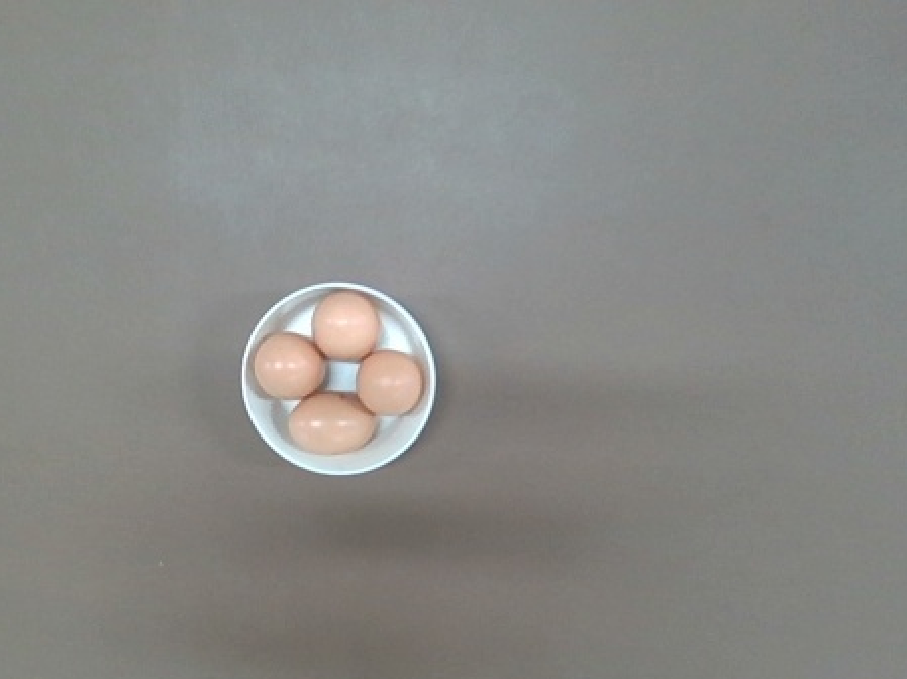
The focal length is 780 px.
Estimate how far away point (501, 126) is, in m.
0.48
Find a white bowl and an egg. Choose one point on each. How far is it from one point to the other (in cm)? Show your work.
White bowl: at (293, 314), depth: about 49.9 cm
Egg: at (348, 324), depth: about 46.6 cm
Difference across the image: about 3.8 cm
Depth difference = 49.9 - 46.6 = 3.3 cm
Straight-line distance = sqrt(difference across the image^2 + depth difference^2) = sqrt(3.8^2 + 3.3^2) = 5.0 cm
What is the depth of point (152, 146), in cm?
49.5
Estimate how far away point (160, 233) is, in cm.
50.8
